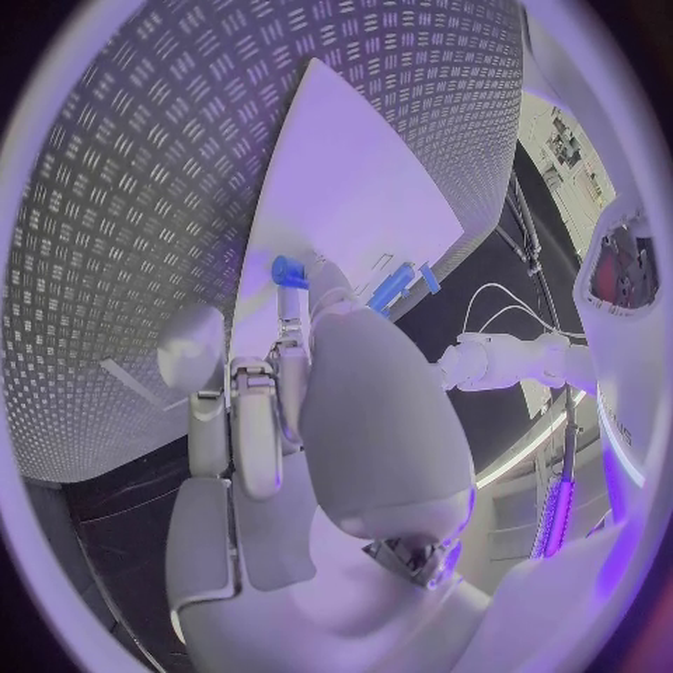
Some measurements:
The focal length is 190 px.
Measured from the camera, the closer of the spot at <359, 145> and the spot at <428, 243> is the spot at <359, 145>.
In the comparison between the spot at <421, 316> and the spot at <419, 181>, the closer to the camera is the spot at <419, 181>.
The spot at <328, 173> has a depth from the camera of 3.2 inches.
In the real scene, the spot at <428, 243> and the spot at <222, 223> are separated by 9.8 inches, point to point.
From the spot at <421, 316> to the spot at <328, 173> it is 34.1 inches.
Along the camera's viewing axis, the spot at <222, 223> is 3.0 inches out.
